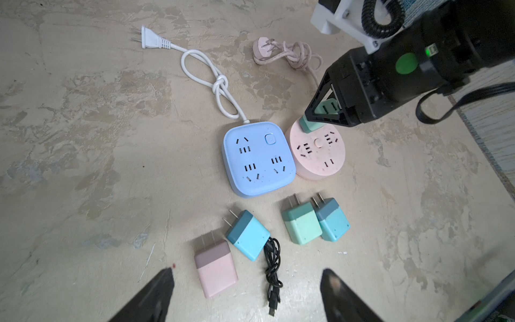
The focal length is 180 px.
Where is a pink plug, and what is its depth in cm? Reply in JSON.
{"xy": [216, 267], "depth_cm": 20.6}
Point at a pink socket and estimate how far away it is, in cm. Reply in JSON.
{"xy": [320, 161], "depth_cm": 28.3}
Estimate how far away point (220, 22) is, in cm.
36.9
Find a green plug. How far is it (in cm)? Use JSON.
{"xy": [301, 225], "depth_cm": 24.6}
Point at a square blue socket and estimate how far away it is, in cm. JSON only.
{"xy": [259, 159], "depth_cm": 25.7}
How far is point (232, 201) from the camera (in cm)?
26.0
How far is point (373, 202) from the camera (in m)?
0.316
